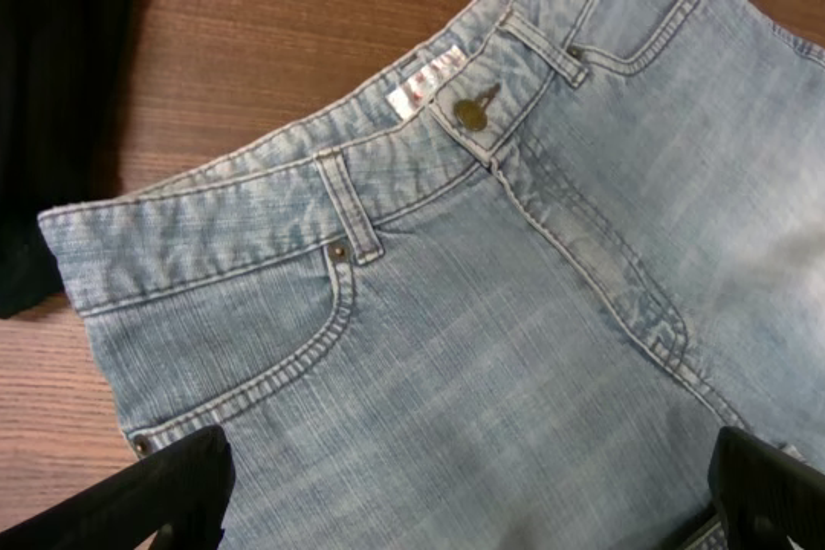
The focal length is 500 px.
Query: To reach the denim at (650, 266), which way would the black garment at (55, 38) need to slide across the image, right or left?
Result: Right
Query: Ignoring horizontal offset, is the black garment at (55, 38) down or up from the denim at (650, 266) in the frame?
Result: Up
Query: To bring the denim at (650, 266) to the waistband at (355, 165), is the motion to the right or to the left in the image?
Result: Left
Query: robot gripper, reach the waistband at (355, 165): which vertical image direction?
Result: Up
